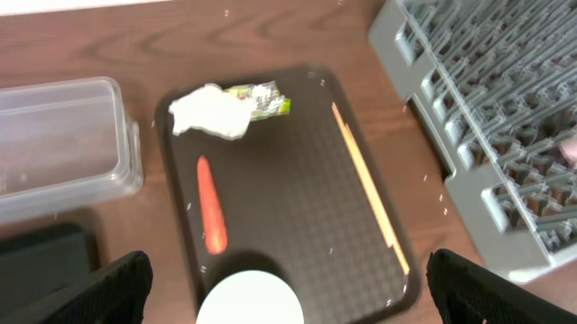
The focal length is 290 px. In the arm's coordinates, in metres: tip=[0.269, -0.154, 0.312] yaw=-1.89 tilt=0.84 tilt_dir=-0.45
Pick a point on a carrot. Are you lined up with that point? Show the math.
Carrot: at (213, 219)
Going straight down, the gripper lands at: (253, 272)
Gap right in the picture ≈ -0.055 m
Gap up in the picture ≈ 0.064 m
Picture right, in the arm's axes = (cos(yaw), sin(yaw)) = (cos(-1.89), sin(-1.89)) = (-0.314, -0.949)
Picture up, in the arm's axes = (-sin(yaw), cos(yaw)) = (0.949, -0.314)
Move = gap right × picture right + gap up × picture up = -0.055 × (-0.314, -0.949) + 0.064 × (0.949, -0.314) = (0.078, 0.032) m
New position = tip + move = (0.269, -0.154) + (0.078, 0.032) = (0.347, -0.122) m
Distance to move = √(0.078² + 0.032²) = 0.084 m
Lined up (within 0.02 m)? 0.084 ≥ 0.02, so no
